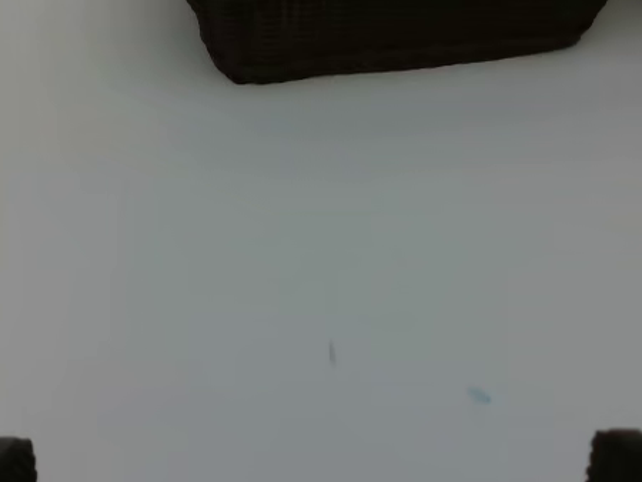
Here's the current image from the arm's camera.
1. I want to know how far pixel (197, 173) is from the camera.
Roughly 50.1 cm.
2. I want to know how far pixel (634, 397) is from the camera.
Roughly 42.6 cm.
3. I want to know how far pixel (393, 123) is from the camera.
Roughly 53.2 cm.
4. I want to know how far pixel (423, 332) is from the camera.
Roughly 44.3 cm.
5. I want to know how far pixel (52, 2) is from the camera.
Roughly 58.6 cm.
6. I want to know how far pixel (577, 34) is from the camera.
Roughly 56.3 cm.
7. camera to pixel (514, 6) distance pls
Depth: 52.5 cm.
8. What is the direct line distance between pixel (634, 397) and pixel (52, 2)?
About 43.9 cm, straight-line.
